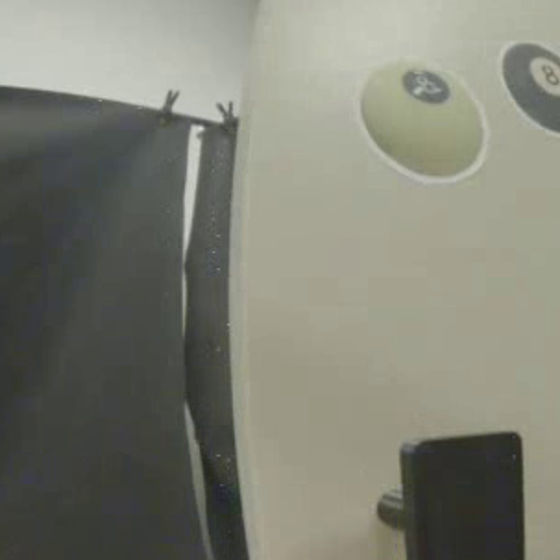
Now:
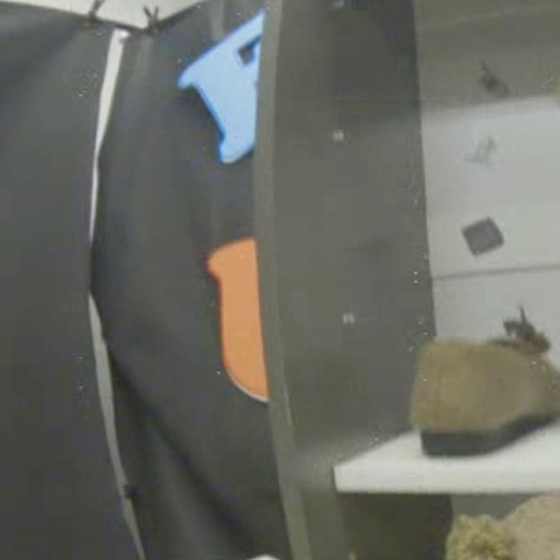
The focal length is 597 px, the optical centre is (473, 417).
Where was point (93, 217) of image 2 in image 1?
[184, 320]
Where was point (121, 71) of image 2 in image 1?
[201, 170]
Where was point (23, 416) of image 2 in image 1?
[125, 502]
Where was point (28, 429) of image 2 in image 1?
[130, 513]
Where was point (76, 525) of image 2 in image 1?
out of view
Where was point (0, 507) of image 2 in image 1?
out of view
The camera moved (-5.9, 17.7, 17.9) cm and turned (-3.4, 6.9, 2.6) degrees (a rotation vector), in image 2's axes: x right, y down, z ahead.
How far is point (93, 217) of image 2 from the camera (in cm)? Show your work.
Same point in image 1: (184, 320)
Lens distortion: too large to triangulate
Estimated depth ~ 92.6 cm
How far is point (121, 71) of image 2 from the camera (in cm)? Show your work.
Same point in image 1: (201, 170)
Lens distortion: too large to triangulate
Estimated depth ~ 88.5 cm
